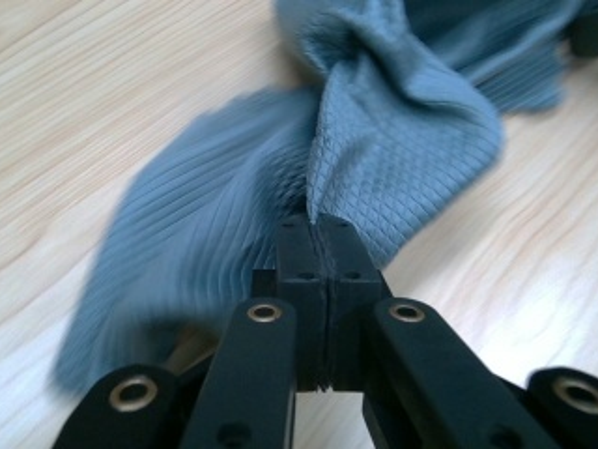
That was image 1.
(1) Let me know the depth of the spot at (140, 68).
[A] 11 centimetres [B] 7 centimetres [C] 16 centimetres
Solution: C
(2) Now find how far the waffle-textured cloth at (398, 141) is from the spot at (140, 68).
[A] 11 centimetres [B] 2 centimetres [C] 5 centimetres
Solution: A
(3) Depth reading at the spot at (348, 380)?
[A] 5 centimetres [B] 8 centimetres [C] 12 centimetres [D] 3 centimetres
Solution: B
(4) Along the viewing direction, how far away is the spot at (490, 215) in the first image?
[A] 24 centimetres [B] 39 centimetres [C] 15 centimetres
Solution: C
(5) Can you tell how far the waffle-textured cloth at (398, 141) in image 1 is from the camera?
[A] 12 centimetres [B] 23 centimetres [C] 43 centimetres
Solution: A
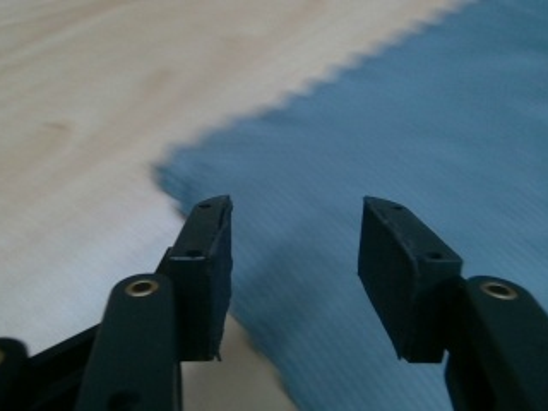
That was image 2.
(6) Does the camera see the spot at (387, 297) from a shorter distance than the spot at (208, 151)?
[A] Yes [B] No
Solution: A
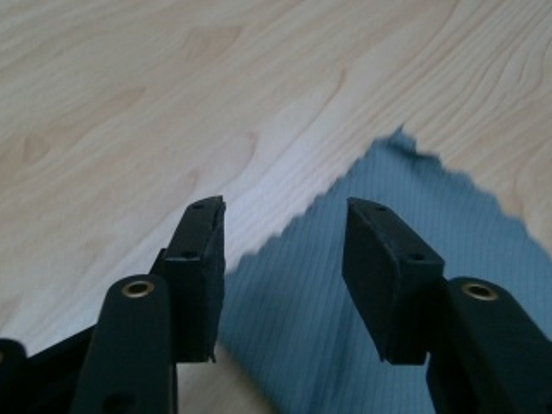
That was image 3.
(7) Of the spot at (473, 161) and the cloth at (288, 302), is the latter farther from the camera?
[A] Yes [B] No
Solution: B
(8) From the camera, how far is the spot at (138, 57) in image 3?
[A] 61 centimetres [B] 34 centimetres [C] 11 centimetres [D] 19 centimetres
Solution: D
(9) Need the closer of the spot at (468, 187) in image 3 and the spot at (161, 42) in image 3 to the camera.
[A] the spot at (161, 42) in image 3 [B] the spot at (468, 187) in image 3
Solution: B
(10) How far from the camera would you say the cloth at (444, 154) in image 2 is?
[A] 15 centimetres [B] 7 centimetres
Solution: A
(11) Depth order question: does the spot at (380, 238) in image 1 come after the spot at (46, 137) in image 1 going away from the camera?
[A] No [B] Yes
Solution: A
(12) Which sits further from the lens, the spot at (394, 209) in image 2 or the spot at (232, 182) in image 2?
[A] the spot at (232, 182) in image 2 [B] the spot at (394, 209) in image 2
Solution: A
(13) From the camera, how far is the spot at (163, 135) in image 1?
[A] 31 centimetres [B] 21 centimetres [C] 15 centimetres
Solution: C
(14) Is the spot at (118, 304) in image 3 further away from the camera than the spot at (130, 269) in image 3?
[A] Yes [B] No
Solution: B
